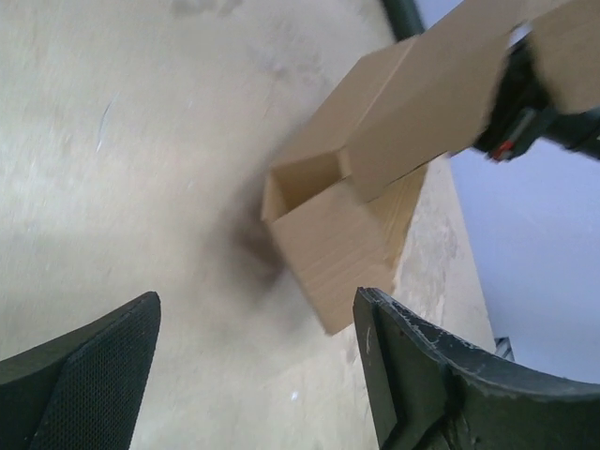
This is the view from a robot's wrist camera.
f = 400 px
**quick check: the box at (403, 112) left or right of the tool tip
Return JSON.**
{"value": "right"}

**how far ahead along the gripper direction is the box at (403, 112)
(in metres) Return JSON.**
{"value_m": 0.087}

